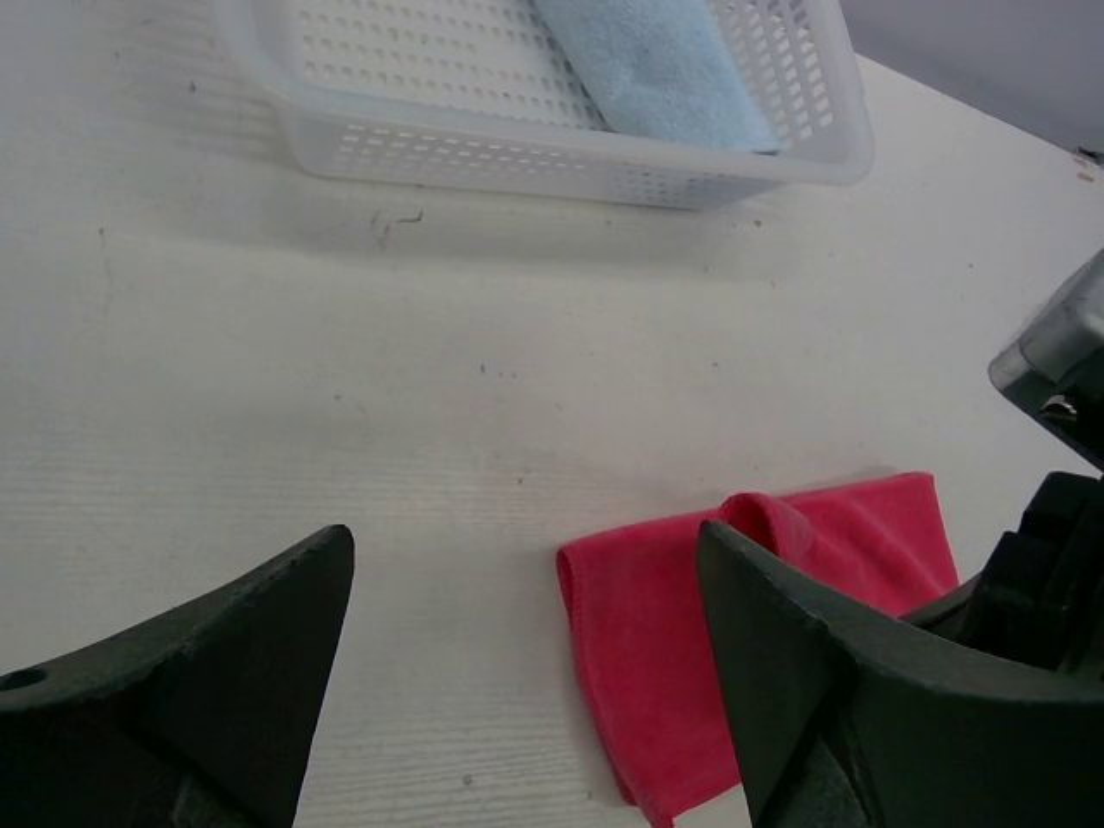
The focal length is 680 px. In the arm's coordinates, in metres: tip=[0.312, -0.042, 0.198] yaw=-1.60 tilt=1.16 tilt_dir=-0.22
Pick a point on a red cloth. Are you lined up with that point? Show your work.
Red cloth: at (868, 539)
Going straight down, the gripper lands at: (375, 572)
Gap right in the image ≈ 0.308 m
Gap up in the image ≈ 0.029 m
Image right, in the arm's axes = (cos(yaw), sin(yaw)) = (cos(-1.60), sin(-1.60)) = (-0.029, -1.000)
Image up, in the arm's axes = (-sin(yaw), cos(yaw)) = (1.000, -0.029)
Move = gap right × image right + gap up × image up = 0.308 × (-0.029, -1.000) + 0.029 × (1.000, -0.029) = (0.020, -0.309) m
New position = tip + move = (0.312, -0.042) + (0.020, -0.309) = (0.332, -0.351) m
Distance to move = √(0.020² + (-0.309)²) = 0.310 m
Lined up (within 0.02 m)? 0.310 ≥ 0.02, so no
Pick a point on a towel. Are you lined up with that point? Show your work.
Towel: at (658, 69)
Going straight down, the gripper lands at: (375, 572)
Gap right in the image ≈ 0.125 m
Gap up in the image ≈ 0.283 m
Image right, in the arm's axes = (cos(yaw), sin(yaw)) = (cos(-1.60), sin(-1.60)) = (-0.029, -1.000)
Image up, in the arm's axes = (-sin(yaw), cos(yaw)) = (1.000, -0.029)
Move = gap right × image right + gap up × image up = 0.125 × (-0.029, -1.000) + 0.283 × (1.000, -0.029) = (0.279, -0.133) m
New position = tip + move = (0.312, -0.042) + (0.279, -0.133) = (0.591, -0.175) m
Distance to move = √(0.279² + (-0.133)²) = 0.309 m
Lined up (within 0.02 m)? 0.309 ≥ 0.02, so no
